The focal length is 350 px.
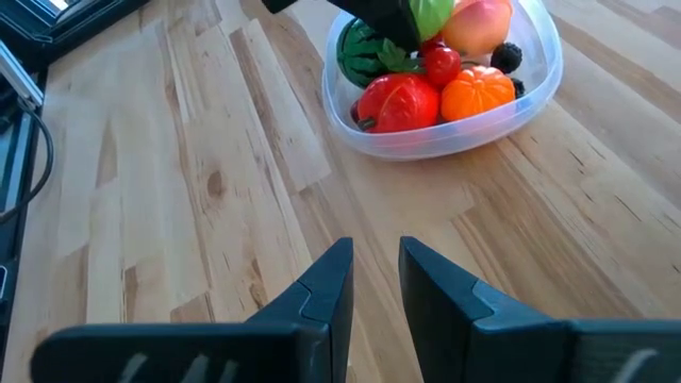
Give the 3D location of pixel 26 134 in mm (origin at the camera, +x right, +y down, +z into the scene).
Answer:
(-488, -90, 521)

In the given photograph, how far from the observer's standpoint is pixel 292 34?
0.42m

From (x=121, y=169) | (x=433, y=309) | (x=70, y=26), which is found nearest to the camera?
(x=433, y=309)

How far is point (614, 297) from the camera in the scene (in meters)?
0.20

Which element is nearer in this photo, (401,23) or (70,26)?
(401,23)

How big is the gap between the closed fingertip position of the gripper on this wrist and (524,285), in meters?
0.16

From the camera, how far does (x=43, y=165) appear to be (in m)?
0.47

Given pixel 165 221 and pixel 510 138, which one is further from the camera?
pixel 165 221

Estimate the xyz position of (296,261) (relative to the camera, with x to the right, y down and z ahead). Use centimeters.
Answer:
(-4.0, 5.4, 27.7)

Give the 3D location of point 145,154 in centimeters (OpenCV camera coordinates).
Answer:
(-23.8, -4.6, 40.6)

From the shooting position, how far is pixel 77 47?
621mm

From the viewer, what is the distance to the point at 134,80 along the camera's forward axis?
1.633ft

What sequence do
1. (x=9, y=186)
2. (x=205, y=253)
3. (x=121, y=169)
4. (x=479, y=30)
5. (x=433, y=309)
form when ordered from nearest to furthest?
(x=433, y=309), (x=479, y=30), (x=205, y=253), (x=121, y=169), (x=9, y=186)

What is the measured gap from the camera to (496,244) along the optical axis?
235 millimetres

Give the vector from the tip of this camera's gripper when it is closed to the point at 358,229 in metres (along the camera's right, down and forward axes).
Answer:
(-0.001, 0.009, 0.163)

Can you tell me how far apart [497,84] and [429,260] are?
21.5cm

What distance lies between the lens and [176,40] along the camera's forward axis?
513mm

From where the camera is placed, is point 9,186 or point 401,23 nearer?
point 401,23

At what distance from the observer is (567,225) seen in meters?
0.23

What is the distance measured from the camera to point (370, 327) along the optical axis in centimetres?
23.7

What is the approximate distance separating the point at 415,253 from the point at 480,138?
7.39 inches

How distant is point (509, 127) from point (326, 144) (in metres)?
0.15

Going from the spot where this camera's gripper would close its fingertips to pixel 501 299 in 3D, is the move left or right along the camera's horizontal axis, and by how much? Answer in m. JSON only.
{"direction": "right", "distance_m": 0.020}

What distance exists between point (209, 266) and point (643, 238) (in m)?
0.32

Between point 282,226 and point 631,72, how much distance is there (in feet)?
0.98

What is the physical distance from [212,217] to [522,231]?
0.865 feet

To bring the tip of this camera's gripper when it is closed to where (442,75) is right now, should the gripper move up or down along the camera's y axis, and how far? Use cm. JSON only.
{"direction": "up", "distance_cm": 11.0}
